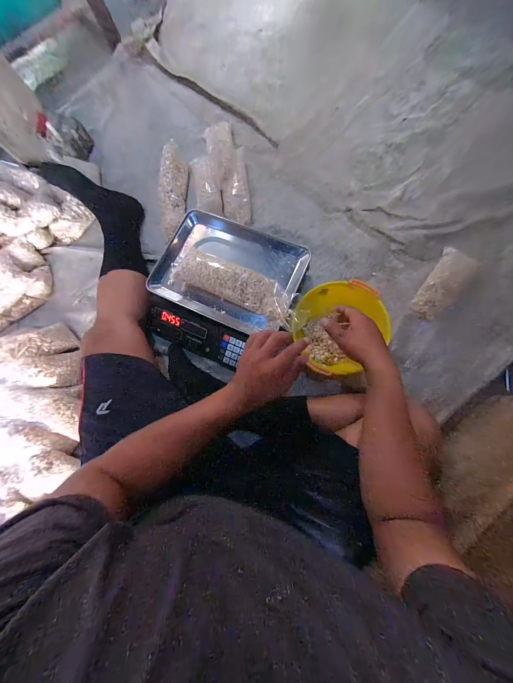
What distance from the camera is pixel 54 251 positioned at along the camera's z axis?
70.0 cm

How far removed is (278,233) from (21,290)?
735mm

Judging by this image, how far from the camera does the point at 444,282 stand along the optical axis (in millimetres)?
576

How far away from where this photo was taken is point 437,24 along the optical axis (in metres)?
0.793

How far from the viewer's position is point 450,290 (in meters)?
0.566

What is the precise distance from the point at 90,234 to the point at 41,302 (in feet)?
0.849

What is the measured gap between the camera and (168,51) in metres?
0.888

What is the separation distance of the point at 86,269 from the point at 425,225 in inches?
38.72

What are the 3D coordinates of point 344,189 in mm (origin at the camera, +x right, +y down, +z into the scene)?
(262, -454, 695)

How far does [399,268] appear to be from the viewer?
631mm

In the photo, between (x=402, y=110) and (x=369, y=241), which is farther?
(x=402, y=110)

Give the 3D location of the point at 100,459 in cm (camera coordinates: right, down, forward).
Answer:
(-21.2, 16.0, 31.7)

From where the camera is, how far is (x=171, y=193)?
2.303 ft

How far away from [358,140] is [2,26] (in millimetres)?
1216

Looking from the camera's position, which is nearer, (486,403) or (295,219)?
(486,403)

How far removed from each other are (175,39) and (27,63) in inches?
23.69

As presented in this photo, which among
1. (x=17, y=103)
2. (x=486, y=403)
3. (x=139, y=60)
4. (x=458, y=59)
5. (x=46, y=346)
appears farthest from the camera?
(x=139, y=60)

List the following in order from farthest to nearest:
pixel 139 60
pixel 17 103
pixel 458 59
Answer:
1. pixel 139 60
2. pixel 458 59
3. pixel 17 103

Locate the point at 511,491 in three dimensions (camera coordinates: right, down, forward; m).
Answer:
(0.392, 0.230, 0.358)

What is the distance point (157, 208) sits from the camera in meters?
0.754

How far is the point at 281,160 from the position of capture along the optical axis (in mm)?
733

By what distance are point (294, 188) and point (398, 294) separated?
1.448 ft

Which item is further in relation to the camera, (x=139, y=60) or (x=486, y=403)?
(x=139, y=60)
